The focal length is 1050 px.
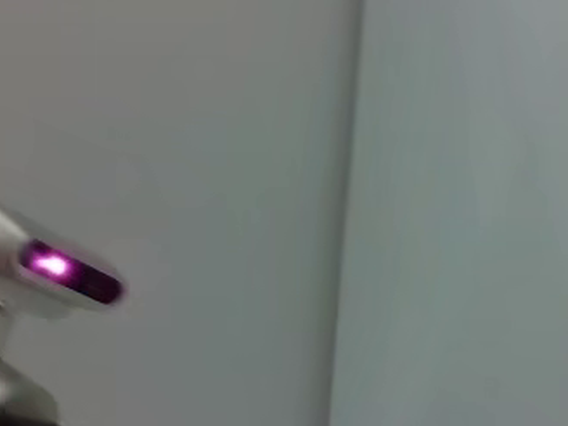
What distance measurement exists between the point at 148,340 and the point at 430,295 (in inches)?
9.98

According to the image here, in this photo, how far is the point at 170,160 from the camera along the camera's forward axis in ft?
3.039

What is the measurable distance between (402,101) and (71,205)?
0.964ft

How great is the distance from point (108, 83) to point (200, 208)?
131mm

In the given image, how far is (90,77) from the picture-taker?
0.899 metres

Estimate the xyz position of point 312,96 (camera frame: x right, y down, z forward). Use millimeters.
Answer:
(27, -108, 979)

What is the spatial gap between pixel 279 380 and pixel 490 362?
261 millimetres

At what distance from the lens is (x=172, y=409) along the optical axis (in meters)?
0.935

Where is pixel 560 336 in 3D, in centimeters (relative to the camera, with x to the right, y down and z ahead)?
(19.2, 8.6, 71.6)

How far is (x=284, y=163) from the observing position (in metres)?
0.969

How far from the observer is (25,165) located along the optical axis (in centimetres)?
87.8

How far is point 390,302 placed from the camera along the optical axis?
89.8 centimetres

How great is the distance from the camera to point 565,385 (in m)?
0.710

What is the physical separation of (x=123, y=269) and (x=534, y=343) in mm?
364

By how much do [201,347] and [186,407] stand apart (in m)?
0.056

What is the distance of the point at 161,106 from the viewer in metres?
0.922

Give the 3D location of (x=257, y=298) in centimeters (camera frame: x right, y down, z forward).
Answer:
(-2.5, 7.9, 96.3)

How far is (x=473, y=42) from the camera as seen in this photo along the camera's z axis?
829 mm
